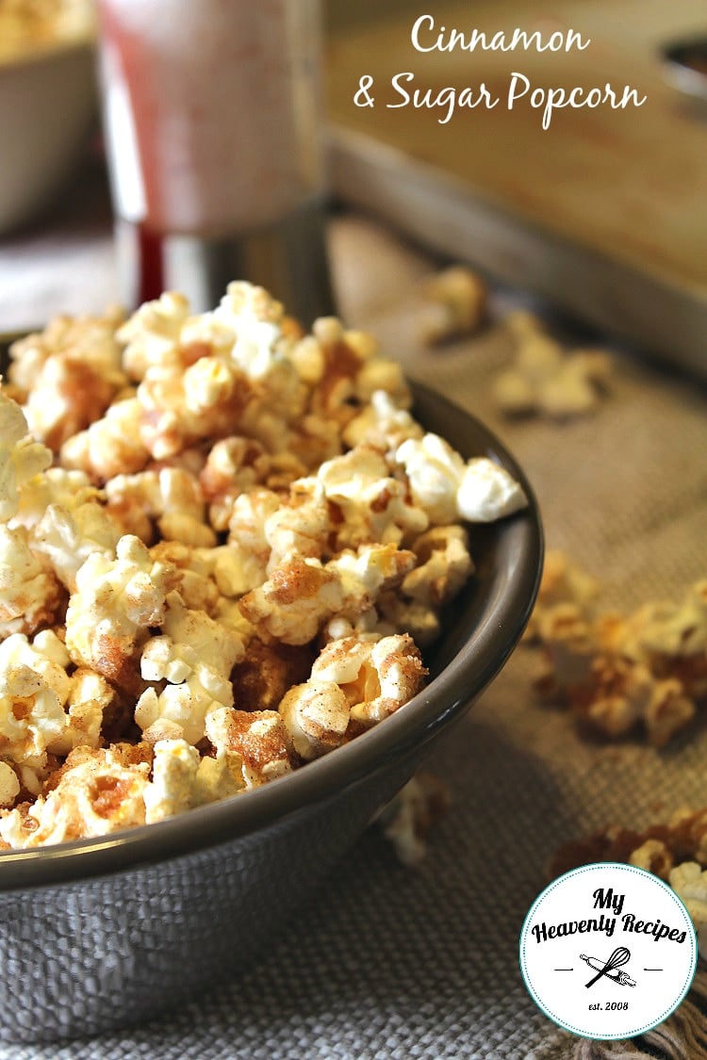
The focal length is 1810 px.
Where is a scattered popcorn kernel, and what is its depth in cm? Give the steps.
Pixel: (550, 374)
Opposite edges: (516, 363), (600, 392)
Apparent size = sqrt((600 - 516)**2 + (392 - 363)**2) = 89 px
Real size ~ 3.3 cm
Distance = focal length * real size / apparent size = 1810 * 3.3 / 89 = 67.1 cm
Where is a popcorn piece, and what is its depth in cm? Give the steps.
Pixel: (321, 592)
Opposite edges: (249, 619), (412, 556)
Apparent size = sqrt((412 - 249)**2 + (619 - 556)**2) = 175 px
Real size ~ 3.8 cm
Distance = focal length * real size / apparent size = 1810 * 3.8 / 175 = 39.3 cm
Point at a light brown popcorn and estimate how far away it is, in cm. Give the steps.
Pixel: (188, 670)
Opposite edges: (182, 737), (202, 611)
Apparent size = sqrt((202 - 182)**2 + (737 - 611)**2) = 128 px
Real size ~ 2.6 cm
Distance = focal length * real size / apparent size = 1810 * 2.6 / 128 = 36.8 cm
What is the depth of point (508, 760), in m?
0.481
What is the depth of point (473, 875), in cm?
44.2
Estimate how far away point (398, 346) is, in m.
0.697
